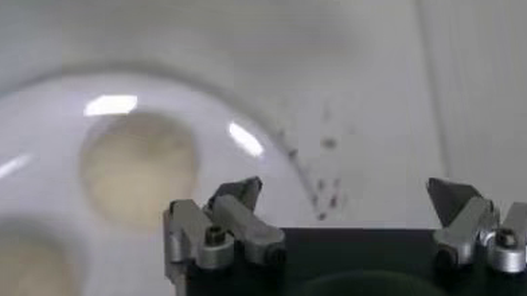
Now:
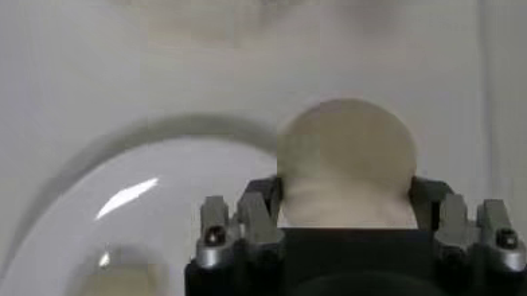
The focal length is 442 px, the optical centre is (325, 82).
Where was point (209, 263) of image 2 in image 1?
on the gripper
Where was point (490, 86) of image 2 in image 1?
[496, 5]
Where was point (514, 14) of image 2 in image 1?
out of view
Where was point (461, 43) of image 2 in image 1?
out of view
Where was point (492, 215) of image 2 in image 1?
on the gripper
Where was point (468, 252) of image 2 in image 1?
on the gripper
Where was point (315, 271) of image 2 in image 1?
on the gripper
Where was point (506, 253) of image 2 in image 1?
on the gripper
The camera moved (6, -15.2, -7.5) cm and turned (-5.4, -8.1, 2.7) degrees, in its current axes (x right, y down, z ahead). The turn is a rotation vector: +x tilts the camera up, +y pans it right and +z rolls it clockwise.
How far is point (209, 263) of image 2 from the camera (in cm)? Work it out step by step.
In image 1: it moves with the camera, so can't triangulate
Estimated depth ≈ 13.9 cm
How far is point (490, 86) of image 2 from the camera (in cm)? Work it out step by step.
In image 1: (496, 5)
Lens distortion: small
Without the rotation = (496, 5) rotated by (5.4, 8.1, -2.7) degrees = (572, -56)
Parallax in y = -56 - 86 = -142 px
Pixels from centre = -56 - 82 = -138 px
Depth = (focal length · move down - pixels from centre · move ahead) / parallax = (442 · (-15.2) - (-138) · (-7.5)) / (-142) = (-6718.4 - 1035) / (-142) = -7753.4 / (-142) = 54.6 cm
